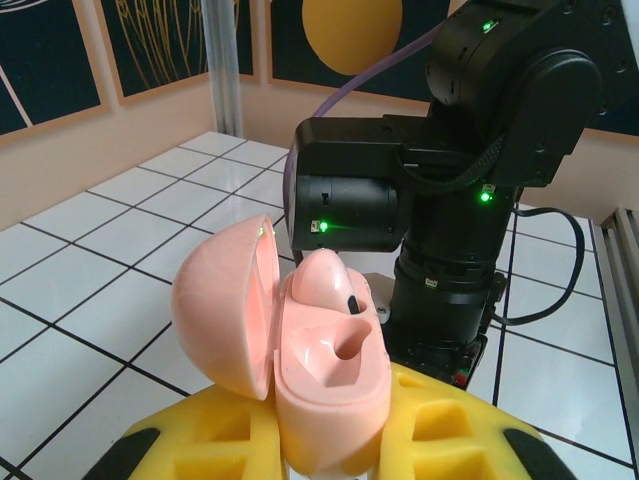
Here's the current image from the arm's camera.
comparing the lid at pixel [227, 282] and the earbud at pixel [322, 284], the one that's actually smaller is the earbud.
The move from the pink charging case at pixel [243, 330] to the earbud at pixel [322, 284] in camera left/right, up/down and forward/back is 1.2 cm right, 0.4 cm up and 2.3 cm forward.
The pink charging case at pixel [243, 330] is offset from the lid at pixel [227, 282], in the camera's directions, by 0.4 cm right, 0.7 cm down and 0.5 cm back.
